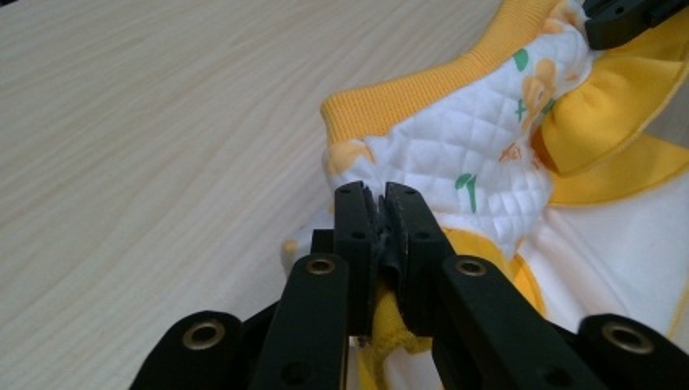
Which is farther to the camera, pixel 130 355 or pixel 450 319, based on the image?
pixel 130 355

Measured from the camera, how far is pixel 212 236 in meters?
0.181

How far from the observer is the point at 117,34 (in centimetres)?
26.4

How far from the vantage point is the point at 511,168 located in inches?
5.55

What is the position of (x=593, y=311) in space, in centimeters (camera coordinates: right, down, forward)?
(11.9, 5.6, 16.8)

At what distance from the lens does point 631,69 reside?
0.143 m

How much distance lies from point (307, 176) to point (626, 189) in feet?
0.581

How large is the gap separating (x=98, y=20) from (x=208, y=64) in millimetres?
108

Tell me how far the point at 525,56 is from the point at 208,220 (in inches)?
6.39

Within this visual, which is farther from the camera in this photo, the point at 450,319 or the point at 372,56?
the point at 372,56

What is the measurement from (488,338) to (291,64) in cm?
23.8

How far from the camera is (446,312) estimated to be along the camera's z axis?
71mm

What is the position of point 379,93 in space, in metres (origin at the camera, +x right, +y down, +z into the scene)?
(0.012, -0.035, 0.122)

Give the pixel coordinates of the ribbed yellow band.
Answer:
[421, 93]

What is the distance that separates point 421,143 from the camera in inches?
4.42

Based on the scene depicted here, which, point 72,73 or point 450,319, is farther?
point 72,73

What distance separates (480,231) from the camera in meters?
0.112

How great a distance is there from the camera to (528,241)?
0.185 m
